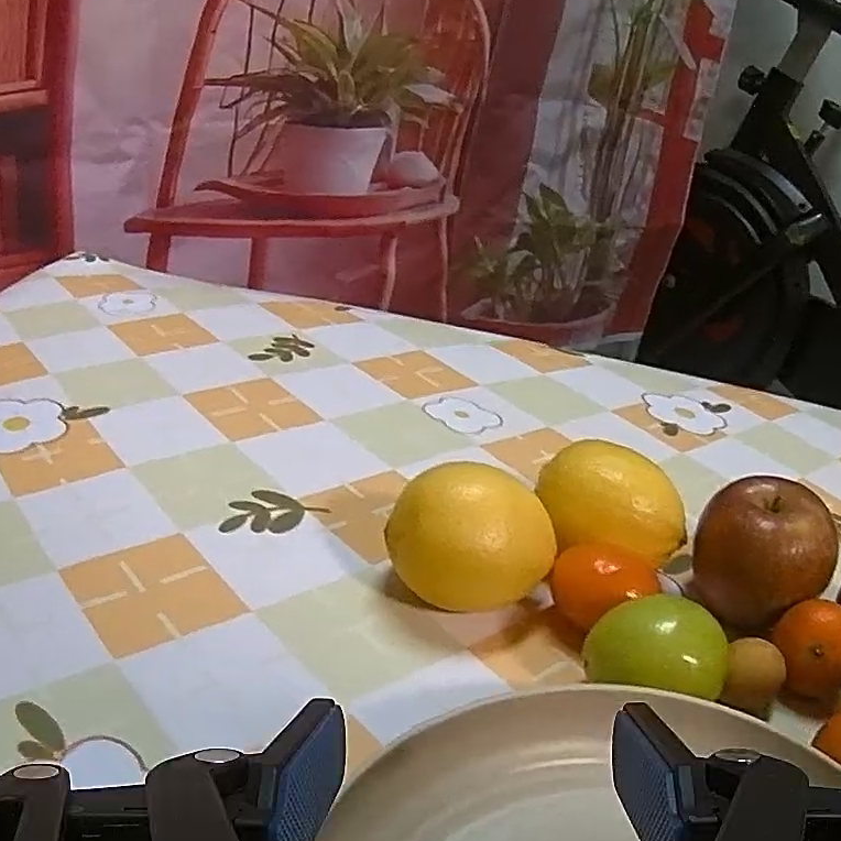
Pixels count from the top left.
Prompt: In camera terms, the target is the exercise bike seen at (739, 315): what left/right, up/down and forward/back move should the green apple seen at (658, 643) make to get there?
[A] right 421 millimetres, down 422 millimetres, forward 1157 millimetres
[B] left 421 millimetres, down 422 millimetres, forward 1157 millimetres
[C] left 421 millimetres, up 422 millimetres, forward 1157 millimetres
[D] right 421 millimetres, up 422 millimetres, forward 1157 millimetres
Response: D

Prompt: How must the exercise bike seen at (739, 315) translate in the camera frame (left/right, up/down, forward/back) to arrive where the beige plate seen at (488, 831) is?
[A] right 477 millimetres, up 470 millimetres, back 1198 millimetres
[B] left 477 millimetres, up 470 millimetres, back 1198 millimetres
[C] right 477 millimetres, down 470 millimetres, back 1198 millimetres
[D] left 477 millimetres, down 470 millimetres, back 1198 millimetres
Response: D

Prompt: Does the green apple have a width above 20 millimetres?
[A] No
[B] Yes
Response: B

